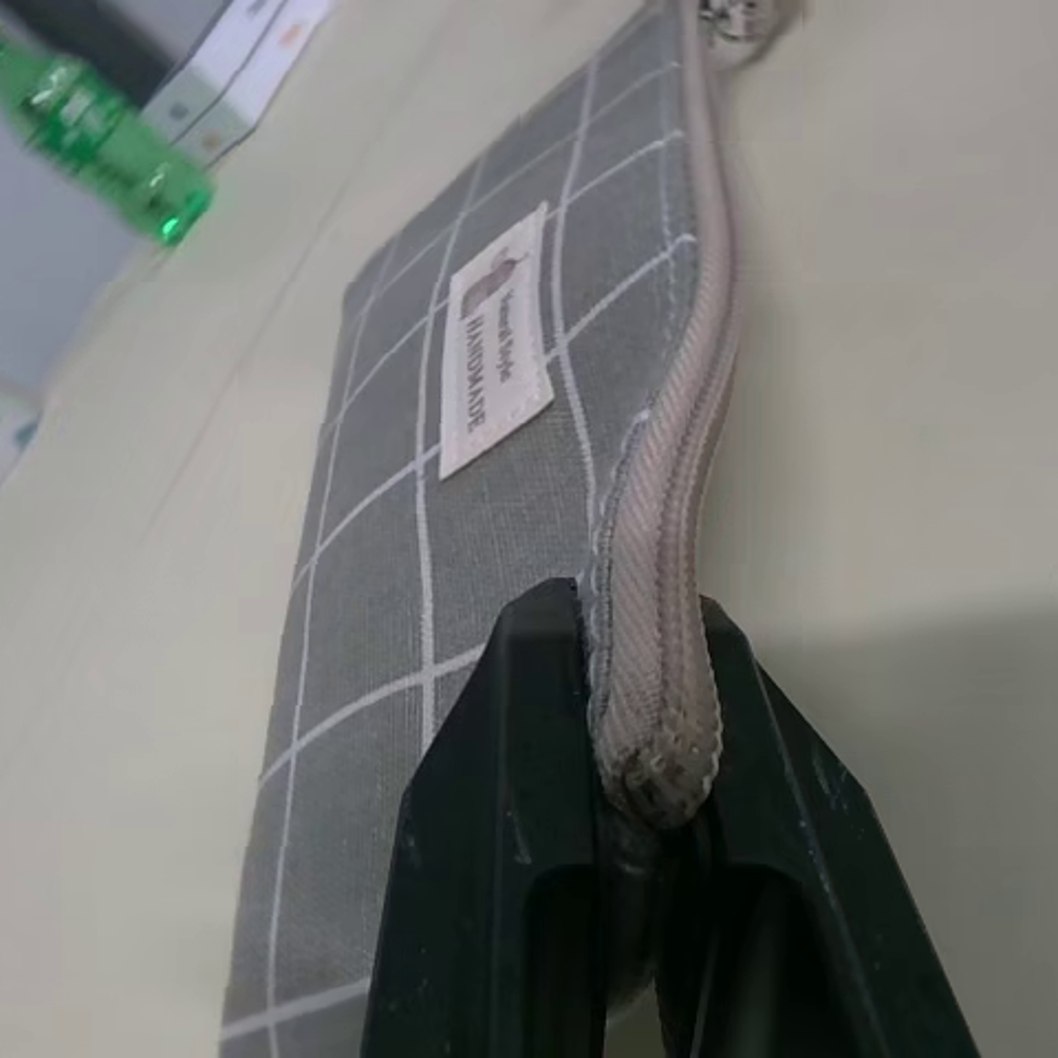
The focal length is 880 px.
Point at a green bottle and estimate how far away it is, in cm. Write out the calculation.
Position in the image: (51, 98)
Opposite edges: (48, 155), (107, 87)
Size in pixels = √((107 - 48)² + (155 - 87)²) = 90 px
Physical size ≈ 5.4 cm
Distance from the camera = focal length · physical size / size in pixels = 880 · 5.4 / 90 = 52.8 cm
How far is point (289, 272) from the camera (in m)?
0.368
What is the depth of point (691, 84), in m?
0.165
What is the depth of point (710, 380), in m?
0.101
